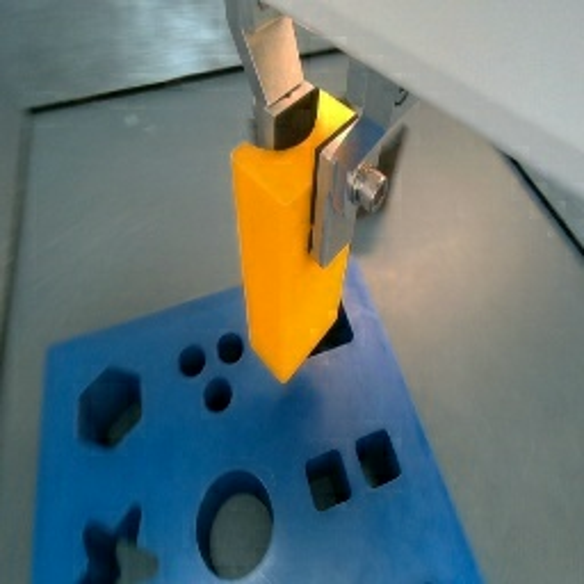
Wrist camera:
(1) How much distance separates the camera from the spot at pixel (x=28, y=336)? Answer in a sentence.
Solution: From the lens, the spot at pixel (x=28, y=336) is about 300 mm away.
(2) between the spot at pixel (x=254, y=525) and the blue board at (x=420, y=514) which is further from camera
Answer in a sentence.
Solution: Comparing the spot at pixel (x=254, y=525) with the blue board at (x=420, y=514), the object at greater depth is the spot at pixel (x=254, y=525).
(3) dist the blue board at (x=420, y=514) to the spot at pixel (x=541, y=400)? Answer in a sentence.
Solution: Taking depth into account, the blue board at (x=420, y=514) and the spot at pixel (x=541, y=400) are 159 mm apart.
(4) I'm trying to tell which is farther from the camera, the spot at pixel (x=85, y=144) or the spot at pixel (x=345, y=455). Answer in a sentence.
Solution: Checking the spot at pixel (x=85, y=144) against the spot at pixel (x=345, y=455), the farther from the camera turns out to be the spot at pixel (x=85, y=144).
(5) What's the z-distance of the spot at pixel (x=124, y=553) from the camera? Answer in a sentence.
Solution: The z-distance from the camera to the spot at pixel (x=124, y=553) is 230 mm.
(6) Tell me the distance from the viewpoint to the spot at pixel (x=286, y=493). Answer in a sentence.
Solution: From the lens, the spot at pixel (x=286, y=493) is about 206 mm away.
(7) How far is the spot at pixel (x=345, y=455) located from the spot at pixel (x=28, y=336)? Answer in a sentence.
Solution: Between the spot at pixel (x=345, y=455) and the spot at pixel (x=28, y=336), the distance is 271 mm.
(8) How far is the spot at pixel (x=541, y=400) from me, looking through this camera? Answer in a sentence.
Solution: From where the picture was taken, the spot at pixel (x=541, y=400) is about 287 mm away.
